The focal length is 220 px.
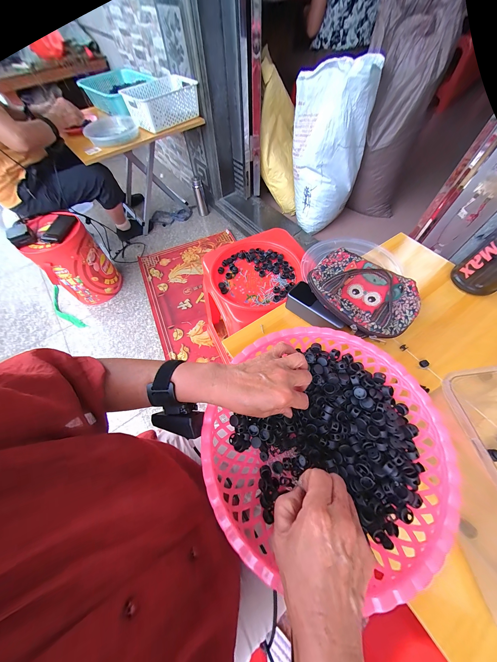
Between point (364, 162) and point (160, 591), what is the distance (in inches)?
64.02

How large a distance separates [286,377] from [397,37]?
153.7 centimetres

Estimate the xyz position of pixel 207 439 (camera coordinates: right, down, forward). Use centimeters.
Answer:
(-5.4, 14.1, 28.5)

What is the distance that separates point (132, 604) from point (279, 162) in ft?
5.55

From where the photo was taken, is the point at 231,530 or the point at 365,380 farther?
the point at 365,380

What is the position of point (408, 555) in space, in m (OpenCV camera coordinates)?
(0.172, 0.241, 0.234)

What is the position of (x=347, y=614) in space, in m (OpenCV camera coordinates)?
(0.075, 0.215, 0.166)

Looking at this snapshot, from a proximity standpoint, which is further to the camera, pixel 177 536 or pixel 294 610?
pixel 177 536

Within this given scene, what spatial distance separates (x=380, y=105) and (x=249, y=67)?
0.64 m

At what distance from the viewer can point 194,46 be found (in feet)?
3.37

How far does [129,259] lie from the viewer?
49.69 inches

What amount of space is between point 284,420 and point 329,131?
4.248ft

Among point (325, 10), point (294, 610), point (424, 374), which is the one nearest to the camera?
point (294, 610)

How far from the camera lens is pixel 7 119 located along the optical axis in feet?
2.26

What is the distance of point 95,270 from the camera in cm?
101.4

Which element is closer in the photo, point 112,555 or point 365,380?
point 112,555

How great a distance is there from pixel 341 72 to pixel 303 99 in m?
0.18

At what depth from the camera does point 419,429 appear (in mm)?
297

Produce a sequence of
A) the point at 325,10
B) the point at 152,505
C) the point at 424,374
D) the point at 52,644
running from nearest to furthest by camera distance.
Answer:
the point at 52,644, the point at 152,505, the point at 424,374, the point at 325,10

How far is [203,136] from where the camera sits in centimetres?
120.9

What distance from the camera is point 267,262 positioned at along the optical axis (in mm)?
603

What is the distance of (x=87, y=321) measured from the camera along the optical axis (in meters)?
1.09

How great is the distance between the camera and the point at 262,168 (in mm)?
1316
